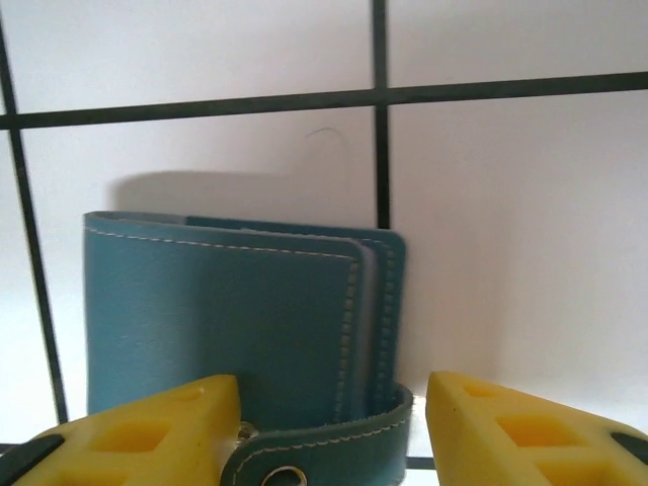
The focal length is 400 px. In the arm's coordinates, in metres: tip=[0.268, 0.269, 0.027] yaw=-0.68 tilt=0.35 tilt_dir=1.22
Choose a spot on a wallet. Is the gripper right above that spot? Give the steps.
Wallet: at (279, 306)
Where the gripper would land: (332, 394)
Gap right in the image: about -0.012 m
Gap up in the image: about 0.021 m
Image right, in the arm's axes = (cos(yaw), sin(yaw)) = (cos(-0.68), sin(-0.68)) = (0.778, -0.629)
Image up, in the arm's axes = (-sin(yaw), cos(yaw)) = (0.629, 0.778)
Move = gap right * image right + gap up * image up = -0.012 * (0.778, -0.629) + 0.021 * (0.629, 0.778) = (0.004, 0.024) m
New position = tip + move = (0.268, 0.269) + (0.004, 0.024) = (0.272, 0.293) m
Distance to move = sqrt(0.004^2 + 0.024^2) = 0.024 m
Lined up (within 0.02 m)? 0.024 >= 0.02, so no
